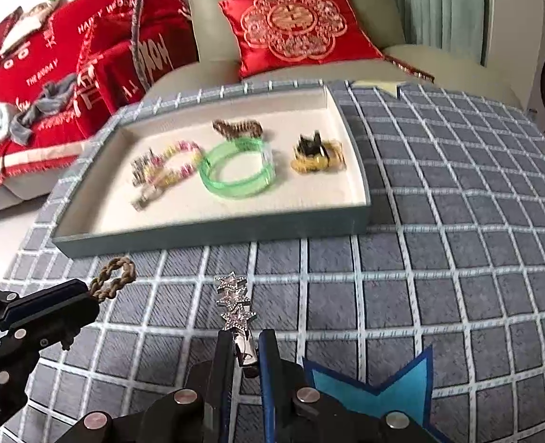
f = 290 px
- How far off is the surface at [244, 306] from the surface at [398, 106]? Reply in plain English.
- 35.3 cm or so.
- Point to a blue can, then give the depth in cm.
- I can't find the blue can in this picture.
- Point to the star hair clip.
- [234, 298]
